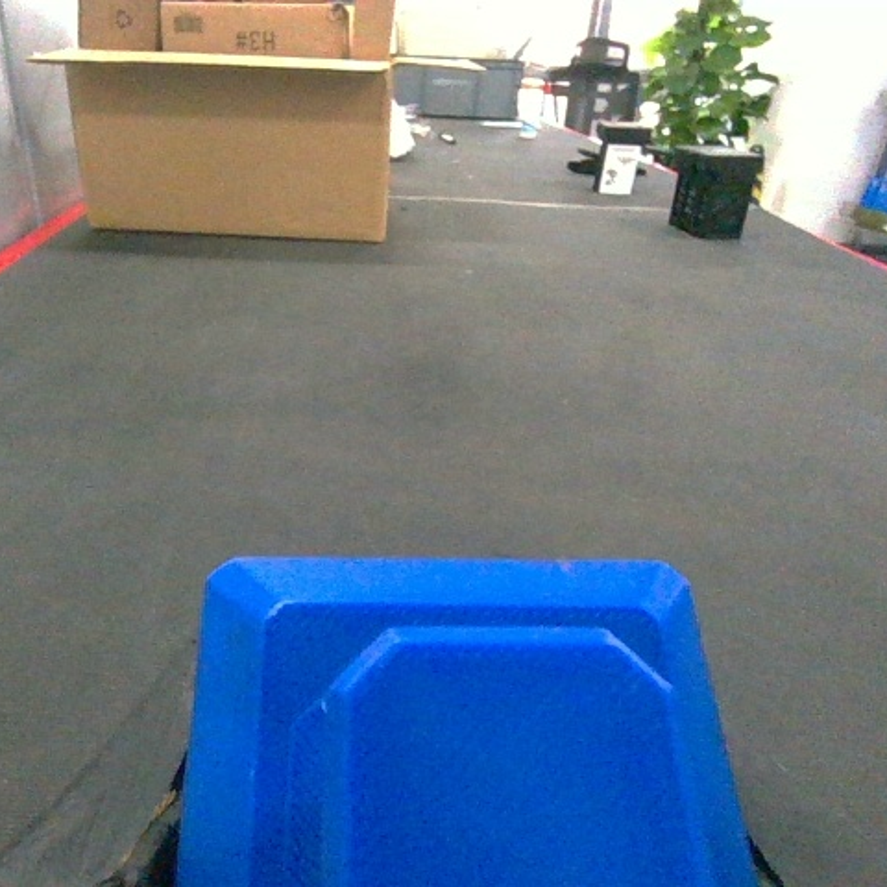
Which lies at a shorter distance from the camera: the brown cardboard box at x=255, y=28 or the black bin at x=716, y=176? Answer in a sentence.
Between the black bin at x=716, y=176 and the brown cardboard box at x=255, y=28, the nearer to the camera turns out to be the brown cardboard box.
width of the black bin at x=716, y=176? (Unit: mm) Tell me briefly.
Width-wise, the black bin at x=716, y=176 comes in at 119 mm.
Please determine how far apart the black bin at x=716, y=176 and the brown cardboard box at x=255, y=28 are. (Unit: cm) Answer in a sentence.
The distance from the black bin at x=716, y=176 to the brown cardboard box at x=255, y=28 is 76.2 cm.
